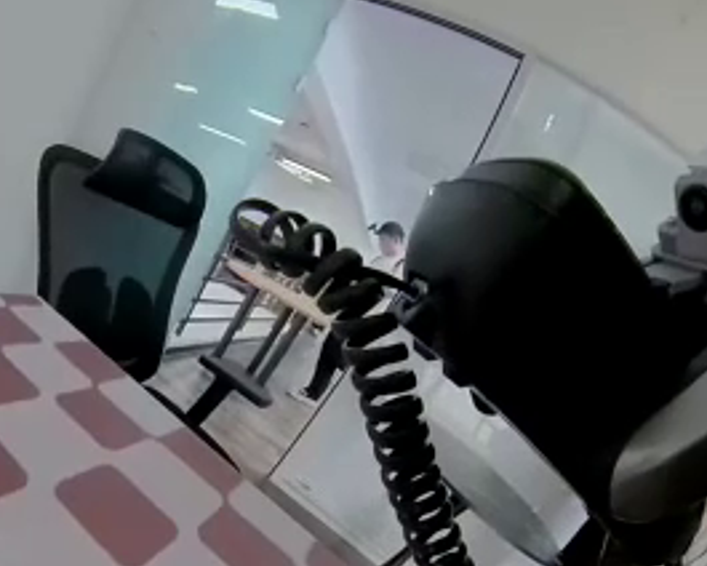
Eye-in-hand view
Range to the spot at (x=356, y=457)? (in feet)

Approx. 6.3 feet

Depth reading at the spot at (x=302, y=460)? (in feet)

Approx. 6.3 feet

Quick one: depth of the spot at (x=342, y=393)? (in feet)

Approx. 6.4 feet

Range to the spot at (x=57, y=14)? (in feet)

Approx. 2.5 feet

